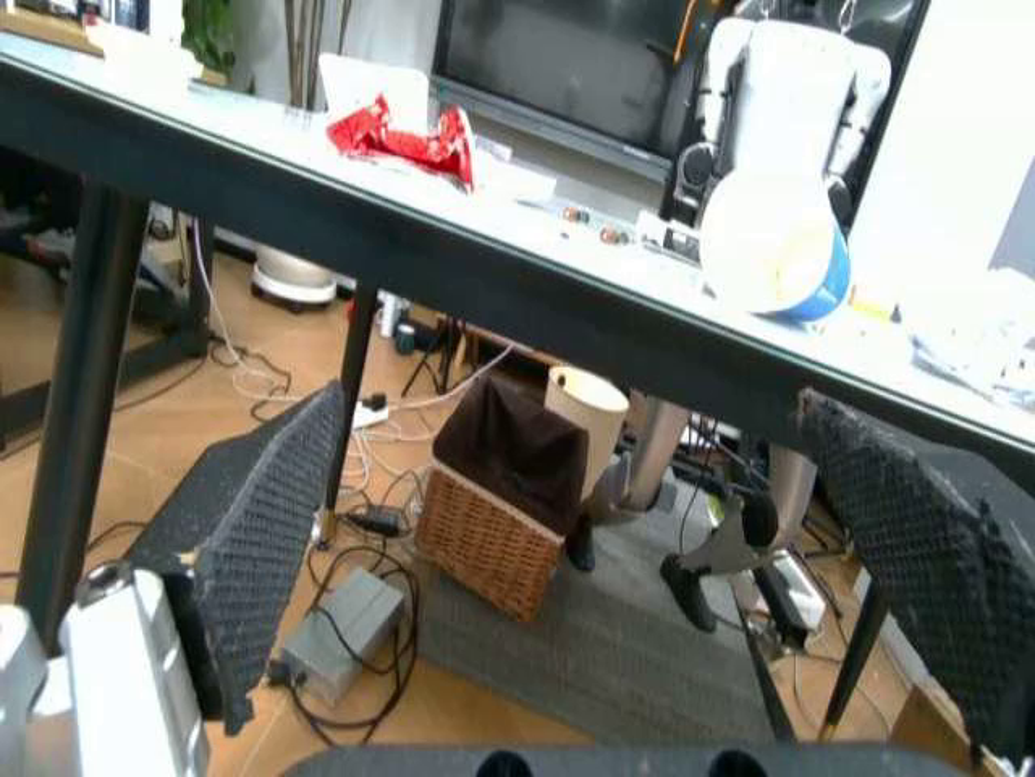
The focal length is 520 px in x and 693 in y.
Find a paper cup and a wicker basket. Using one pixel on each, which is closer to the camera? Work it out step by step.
Paper cup: pixel (579, 397), depth ≈ 146.6 cm
Wicker basket: pixel (479, 538), depth ≈ 111.2 cm
Comparison: 111.2 < 146.6
Closer: wicker basket
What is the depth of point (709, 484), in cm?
202.2
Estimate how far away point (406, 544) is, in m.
1.412
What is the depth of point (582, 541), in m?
1.391
